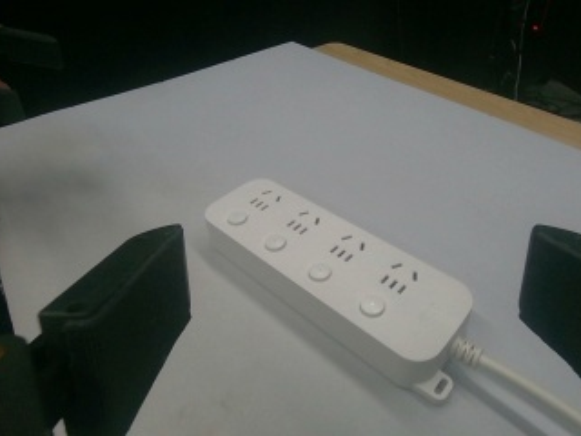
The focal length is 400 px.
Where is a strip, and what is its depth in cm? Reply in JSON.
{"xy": [338, 273], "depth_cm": 25.6}
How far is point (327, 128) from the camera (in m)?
0.468
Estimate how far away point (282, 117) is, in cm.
49.4
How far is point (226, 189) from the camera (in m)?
0.384
